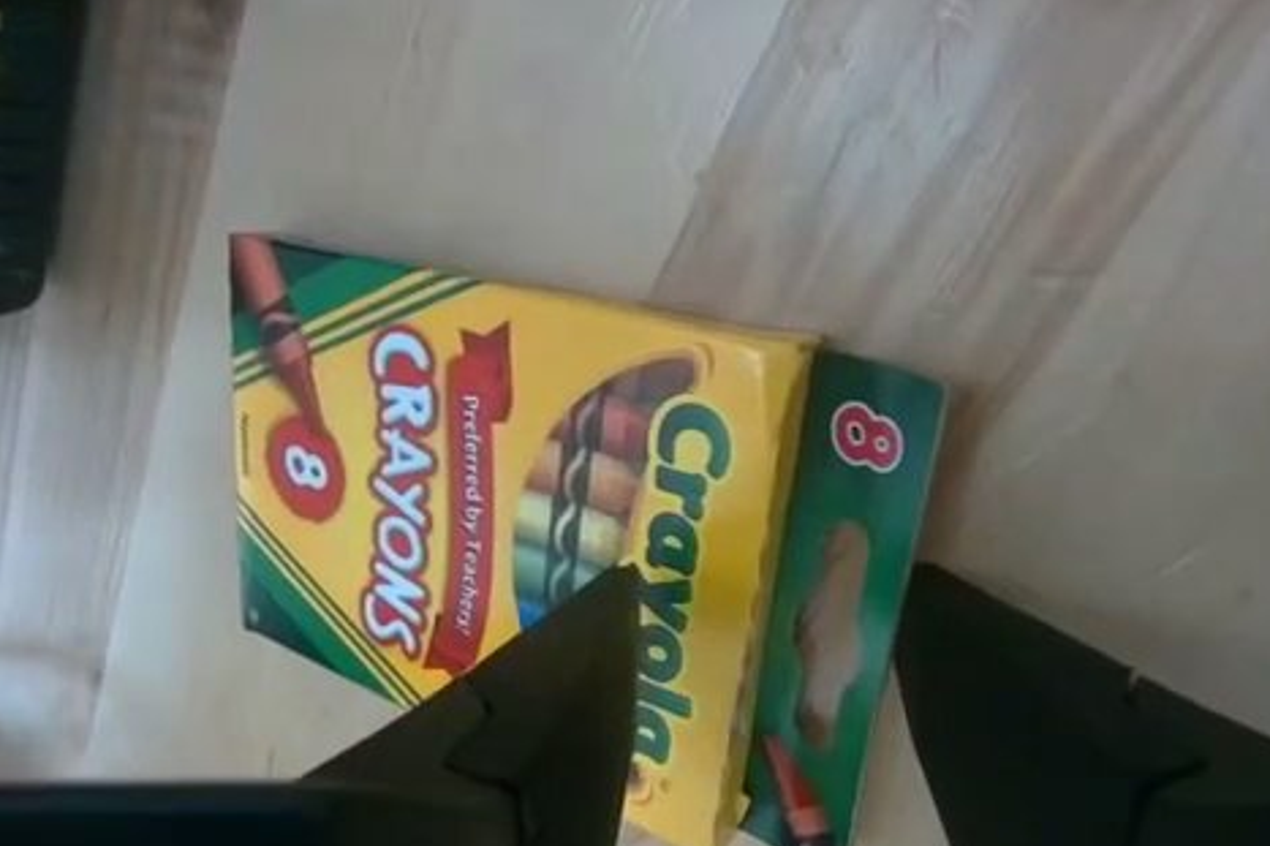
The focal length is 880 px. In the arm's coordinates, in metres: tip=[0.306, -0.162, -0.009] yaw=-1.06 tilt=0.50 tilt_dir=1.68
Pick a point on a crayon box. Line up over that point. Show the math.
Crayon box: pixel (515, 539)
Going straight down, the gripper lands at: (780, 602)
Offset right in the picture ≈ -0.037 m
Offset up in the picture ≈ 0.005 m
Picture right, in the arm's axes = (cos(yaw), sin(yaw)) = (cos(-1.06), sin(-1.06)) = (0.489, -0.872)
Picture up, in the arm's axes = (-sin(yaw), cos(yaw)) = (0.872, 0.489)
Move = offset right · picture right + offset up · picture up = -0.037 · (0.489, -0.872) + 0.005 · (0.872, 0.489) = (-0.014, 0.035) m
Goal = tip + move = (0.306, -0.162) + (-0.014, 0.035) = (0.292, -0.127) m
Length of the move = √((-0.014)² + 0.035²) = 0.038 m
Lined up already (within 0.02 m)? 0.038 ≥ 0.02, so no
